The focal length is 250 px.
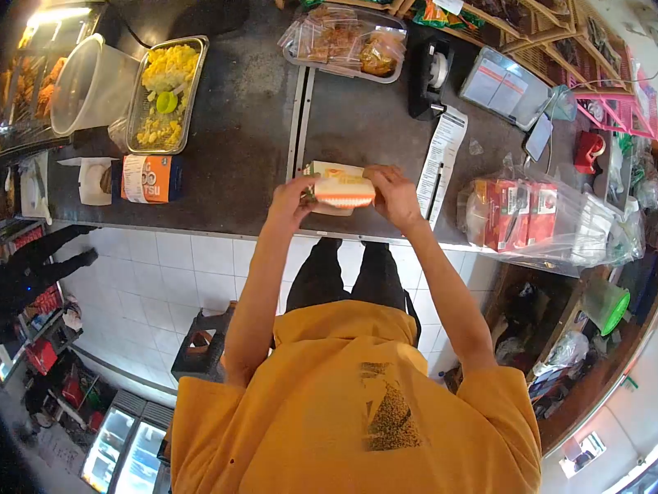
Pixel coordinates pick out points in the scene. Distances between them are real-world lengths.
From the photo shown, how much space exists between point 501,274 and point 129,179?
216.8 centimetres

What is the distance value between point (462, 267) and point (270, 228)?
157.1 cm

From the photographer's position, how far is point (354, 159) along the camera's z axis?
0.562m

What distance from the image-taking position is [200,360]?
3.527 ft

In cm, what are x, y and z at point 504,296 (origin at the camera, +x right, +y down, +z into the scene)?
(131.8, 38.4, 155.9)

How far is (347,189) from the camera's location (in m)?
0.451

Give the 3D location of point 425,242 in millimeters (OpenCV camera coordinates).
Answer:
(178, -9, 447)

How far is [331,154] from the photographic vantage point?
55.9cm

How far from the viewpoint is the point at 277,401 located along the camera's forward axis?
0.257 metres

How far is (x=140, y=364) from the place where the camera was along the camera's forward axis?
1.588 m

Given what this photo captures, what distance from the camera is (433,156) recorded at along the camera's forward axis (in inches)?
21.83

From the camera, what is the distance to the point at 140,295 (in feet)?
5.135

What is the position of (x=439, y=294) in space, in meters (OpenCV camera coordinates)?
(0.199, 0.087, 0.424)

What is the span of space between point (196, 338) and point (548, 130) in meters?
2.050

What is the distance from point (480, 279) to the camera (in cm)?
179.5

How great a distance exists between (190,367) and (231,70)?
1250mm

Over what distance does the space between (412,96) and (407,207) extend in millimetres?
306

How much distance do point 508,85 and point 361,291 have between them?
71.1 centimetres
